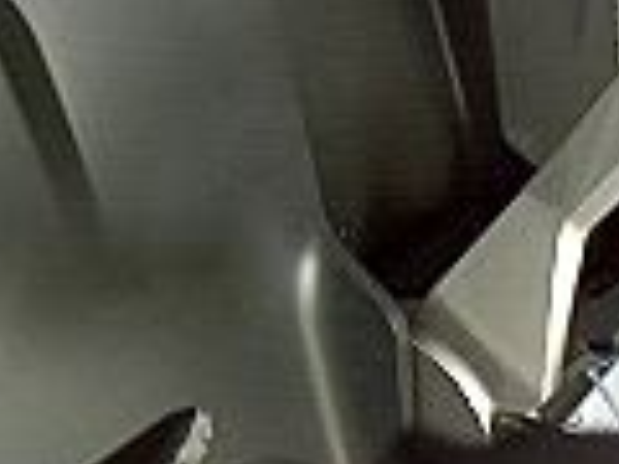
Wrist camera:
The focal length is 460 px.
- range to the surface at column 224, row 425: 9.6 inches.
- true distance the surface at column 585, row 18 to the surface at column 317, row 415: 15.9 inches.
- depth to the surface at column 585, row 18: 17.0 inches.
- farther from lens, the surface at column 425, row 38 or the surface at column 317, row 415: The surface at column 425, row 38.
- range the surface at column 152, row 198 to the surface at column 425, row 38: 10.5 inches.
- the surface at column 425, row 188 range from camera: 14.5 inches.
